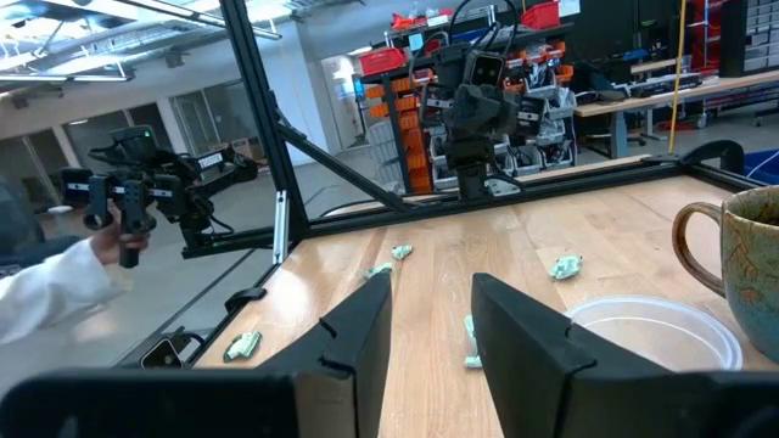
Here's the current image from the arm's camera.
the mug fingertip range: 32.6 cm.
